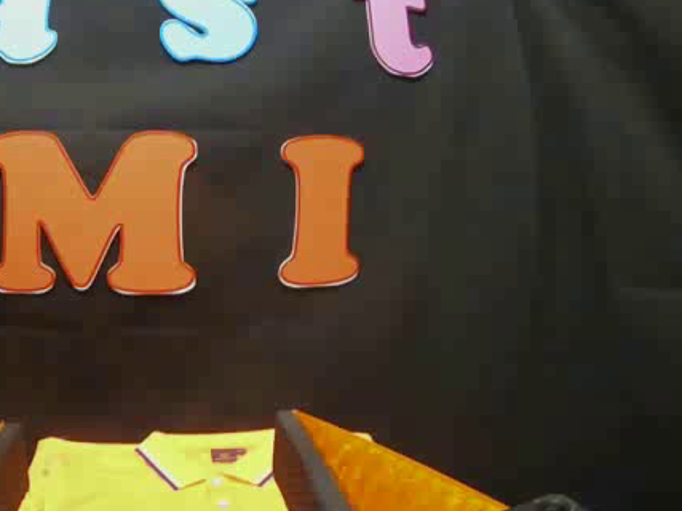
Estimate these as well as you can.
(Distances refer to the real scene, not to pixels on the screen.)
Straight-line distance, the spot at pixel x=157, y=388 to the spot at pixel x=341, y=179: 22.9 in.
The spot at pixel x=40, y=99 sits 31.0 in from the camera.
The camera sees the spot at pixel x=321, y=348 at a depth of 41.0 in.
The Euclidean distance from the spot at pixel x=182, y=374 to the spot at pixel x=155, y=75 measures 25.7 in.
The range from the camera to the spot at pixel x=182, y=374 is 36.8 in.
